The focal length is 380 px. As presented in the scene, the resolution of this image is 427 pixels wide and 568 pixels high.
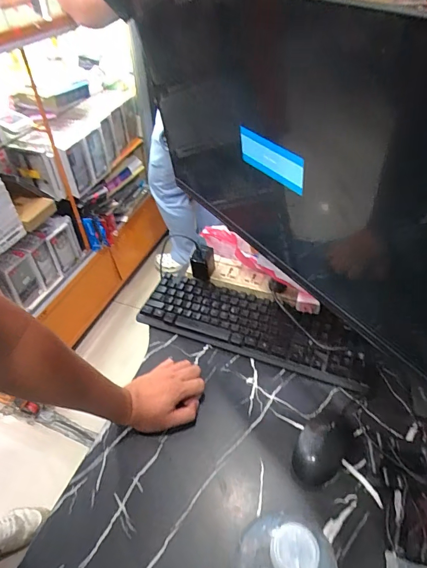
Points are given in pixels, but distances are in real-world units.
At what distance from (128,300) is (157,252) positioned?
0.34 m

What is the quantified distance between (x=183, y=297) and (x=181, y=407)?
0.755 ft

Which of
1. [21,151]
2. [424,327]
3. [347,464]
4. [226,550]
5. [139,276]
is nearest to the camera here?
[226,550]

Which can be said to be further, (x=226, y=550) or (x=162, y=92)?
(x=162, y=92)

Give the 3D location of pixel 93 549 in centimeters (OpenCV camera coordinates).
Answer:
(-14.8, 32.9, 46.7)

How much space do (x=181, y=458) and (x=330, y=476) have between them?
8.16 inches

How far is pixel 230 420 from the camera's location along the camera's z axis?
580mm

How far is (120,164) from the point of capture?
5.427 ft

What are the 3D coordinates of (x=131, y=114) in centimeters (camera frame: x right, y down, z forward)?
(-38.0, -79.0, 175.7)

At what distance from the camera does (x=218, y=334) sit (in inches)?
26.57

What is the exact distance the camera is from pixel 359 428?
1.860 ft

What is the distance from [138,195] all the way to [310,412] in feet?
4.86

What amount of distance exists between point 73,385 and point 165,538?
22.7 centimetres

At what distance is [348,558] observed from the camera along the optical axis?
45.8 centimetres

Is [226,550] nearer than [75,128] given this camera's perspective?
Yes

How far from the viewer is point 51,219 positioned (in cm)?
140.1

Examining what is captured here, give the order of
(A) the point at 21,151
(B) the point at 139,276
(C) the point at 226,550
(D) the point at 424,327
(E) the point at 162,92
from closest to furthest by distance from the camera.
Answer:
1. (C) the point at 226,550
2. (D) the point at 424,327
3. (A) the point at 21,151
4. (E) the point at 162,92
5. (B) the point at 139,276

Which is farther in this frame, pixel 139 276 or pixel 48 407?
pixel 139 276

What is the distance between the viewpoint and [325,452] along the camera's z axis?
1.721 feet

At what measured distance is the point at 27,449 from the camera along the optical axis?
1.34 metres

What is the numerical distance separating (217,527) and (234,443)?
0.11 metres

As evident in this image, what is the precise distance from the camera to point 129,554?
46.4 centimetres

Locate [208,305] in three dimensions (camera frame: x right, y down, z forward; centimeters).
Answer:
(-0.9, 4.1, 72.1)
